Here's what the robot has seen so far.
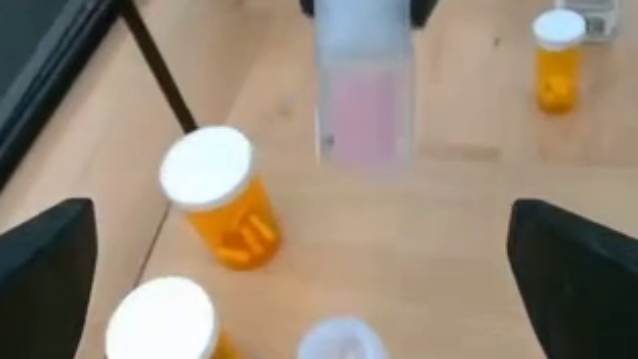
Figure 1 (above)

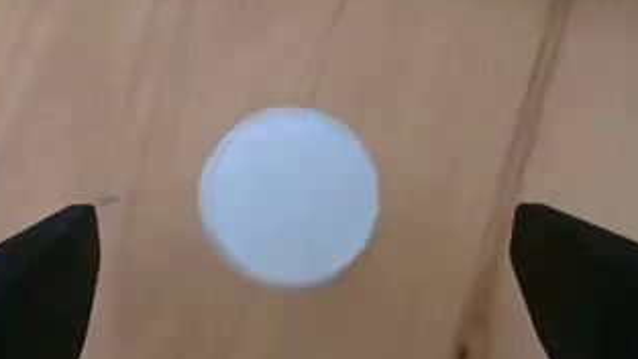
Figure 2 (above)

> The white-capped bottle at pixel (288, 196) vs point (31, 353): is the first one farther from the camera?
yes
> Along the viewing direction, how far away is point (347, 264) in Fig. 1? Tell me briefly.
Depth: 333 mm.
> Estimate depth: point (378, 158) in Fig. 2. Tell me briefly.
About 165 mm.
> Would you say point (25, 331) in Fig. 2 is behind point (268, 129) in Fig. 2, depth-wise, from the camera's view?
no
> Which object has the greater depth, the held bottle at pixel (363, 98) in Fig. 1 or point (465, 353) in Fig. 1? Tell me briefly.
Point (465, 353) in Fig. 1, I'd say.
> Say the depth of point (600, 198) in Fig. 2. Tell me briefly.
About 167 mm.
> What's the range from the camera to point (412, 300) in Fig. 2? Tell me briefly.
Its depth is about 163 mm.
